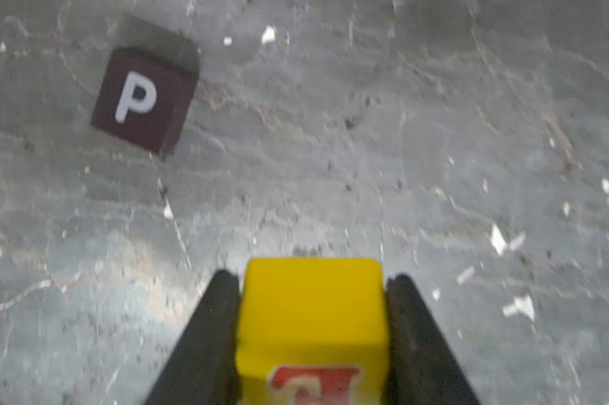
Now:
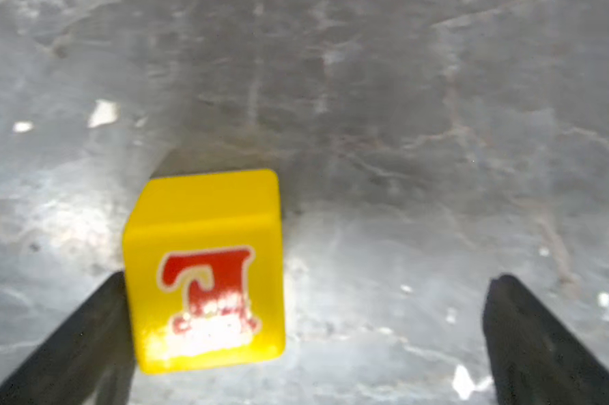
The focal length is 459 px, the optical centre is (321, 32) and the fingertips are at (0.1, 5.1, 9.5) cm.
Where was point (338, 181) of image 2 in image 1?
[402, 81]
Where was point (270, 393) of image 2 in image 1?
[361, 227]
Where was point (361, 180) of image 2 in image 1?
[418, 81]
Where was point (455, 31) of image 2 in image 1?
out of view
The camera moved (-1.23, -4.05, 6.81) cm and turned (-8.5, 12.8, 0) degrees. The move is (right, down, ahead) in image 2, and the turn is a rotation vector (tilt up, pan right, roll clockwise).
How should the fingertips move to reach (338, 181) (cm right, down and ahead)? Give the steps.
Match in image 1: (402, 81)
Lens distortion: small
Without the rotation = (402, 81) rotated by (8.5, -12.8, 0) degrees = (298, 12)
Disparity in y = 12 - 181 = -169 px
Pixels from centre = 12 - 32 = -20 px
Depth = (focal length × move down - pixels from centre × move ahead) / disparity = (459 × (-4.05) - (-20) × 6.81) / (-169) = (-1858.95 - (-136.2)) / (-169) = -1722.75 / (-169) = 10.2 cm
Right of the camera ≈ 0.4 cm
Down from the camera ≈ 3.1 cm
Offset = (right, down, depth) - fingertips = (0.4, 3.1, 10.2) - (0.1, 5.1, 9.5) = (0.3, -2.0, 0.7) cm
Between the fingers? maybe
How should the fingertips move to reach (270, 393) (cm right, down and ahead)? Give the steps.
Match in image 1: (361, 227)
Lens distortion: small
Without the rotation = (361, 227) rotated by (8.5, -12.8, 0) degrees = (258, 151)
Disparity in y = 151 - 393 = -242 px
Pixels from centre = 151 - 32 = 119 px
Depth = (focal length × move down - pixels from centre × move ahead) / disparity = (459 × (-4.05) - 119 × 6.81) / (-242) = (-1858.95 - 810.39) / (-242) = -2669.34 / (-242) = 11.0 cm
Right of the camera ≈ -1.2 cm
Down from the camera ≈ 8.1 cm
Offset = (right, down, depth) - fingertips = (-1.2, 8.1, 11.0) - (0.1, 5.1, 9.5) = (-1.3, 3.0, 1.5) cm
Between the fingers? no
